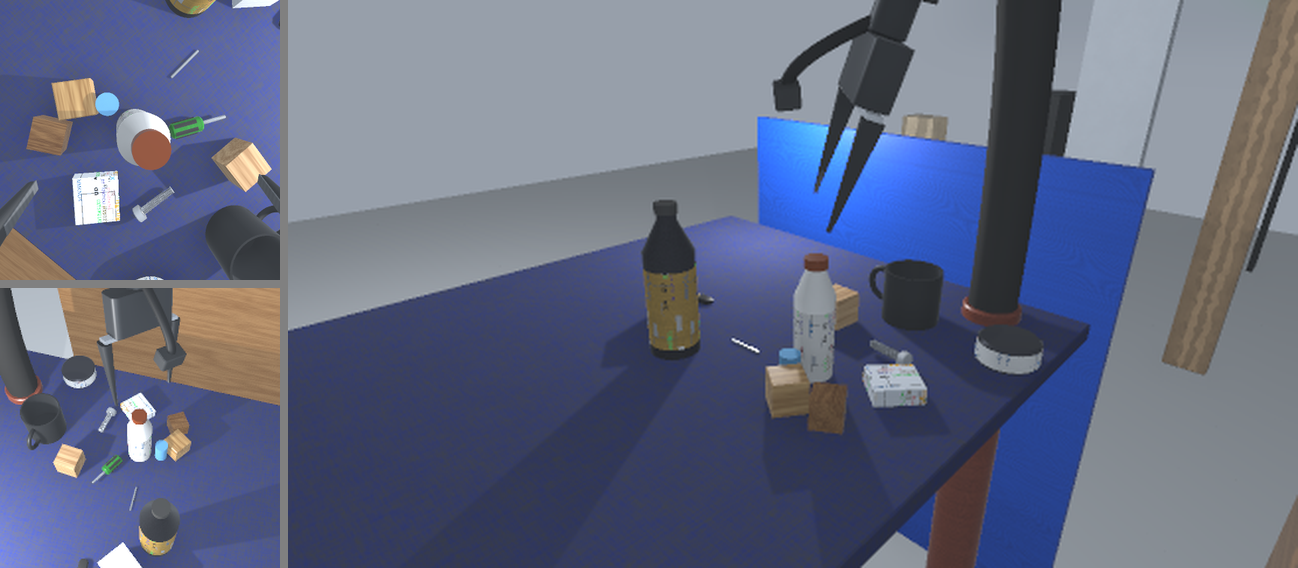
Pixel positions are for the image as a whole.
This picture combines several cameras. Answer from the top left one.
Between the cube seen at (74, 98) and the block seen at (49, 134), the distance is 53 mm.
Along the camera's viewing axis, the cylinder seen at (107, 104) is 278 mm out.
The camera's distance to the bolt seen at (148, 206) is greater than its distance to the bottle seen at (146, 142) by 163 mm.
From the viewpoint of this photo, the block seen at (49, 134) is 288 mm away.
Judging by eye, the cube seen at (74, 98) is 279 mm from the camera.
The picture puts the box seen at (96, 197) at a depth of 323 mm.
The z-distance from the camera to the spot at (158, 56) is 323 mm.
